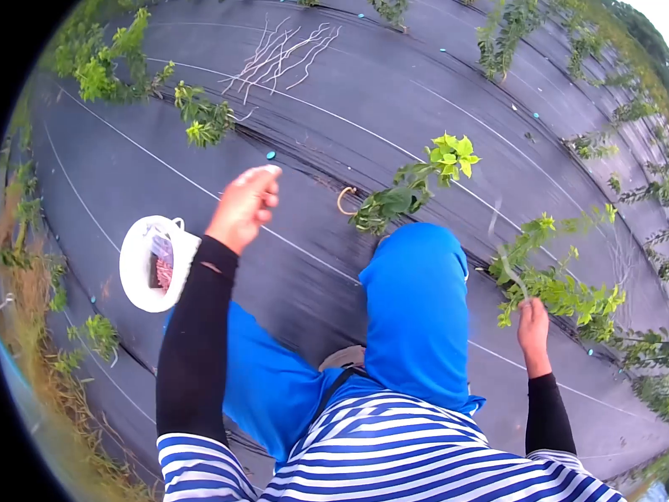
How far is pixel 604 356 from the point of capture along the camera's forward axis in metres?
0.578

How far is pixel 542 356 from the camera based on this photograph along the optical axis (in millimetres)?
315

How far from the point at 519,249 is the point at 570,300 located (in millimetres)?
209

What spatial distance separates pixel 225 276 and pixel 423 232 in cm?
25.3

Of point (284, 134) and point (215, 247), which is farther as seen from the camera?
point (284, 134)

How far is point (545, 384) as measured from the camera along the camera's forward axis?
284 mm

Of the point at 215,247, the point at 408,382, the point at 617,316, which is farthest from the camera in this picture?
the point at 617,316

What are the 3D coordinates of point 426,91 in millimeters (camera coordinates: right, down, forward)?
(358, -675, 880)

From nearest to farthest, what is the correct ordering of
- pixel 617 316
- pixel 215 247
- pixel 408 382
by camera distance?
pixel 215 247 < pixel 408 382 < pixel 617 316

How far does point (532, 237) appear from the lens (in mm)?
463

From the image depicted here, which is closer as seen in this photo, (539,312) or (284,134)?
(539,312)

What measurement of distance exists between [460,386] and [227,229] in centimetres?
42.3

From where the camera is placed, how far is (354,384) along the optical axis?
401 mm

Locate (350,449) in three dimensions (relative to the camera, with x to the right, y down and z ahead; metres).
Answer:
(0.009, 0.249, 0.255)

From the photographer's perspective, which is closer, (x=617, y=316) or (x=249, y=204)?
(x=249, y=204)

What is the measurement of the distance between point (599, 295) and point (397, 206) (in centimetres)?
45.6

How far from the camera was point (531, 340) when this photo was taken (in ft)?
1.077

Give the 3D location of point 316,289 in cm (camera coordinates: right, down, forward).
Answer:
(-5.6, 11.5, 76.6)

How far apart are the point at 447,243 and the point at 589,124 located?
1.515 metres

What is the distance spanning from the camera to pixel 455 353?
1.048 feet

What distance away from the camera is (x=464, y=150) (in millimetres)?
297

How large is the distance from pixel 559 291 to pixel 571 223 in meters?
0.238

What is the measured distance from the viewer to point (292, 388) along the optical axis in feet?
1.230
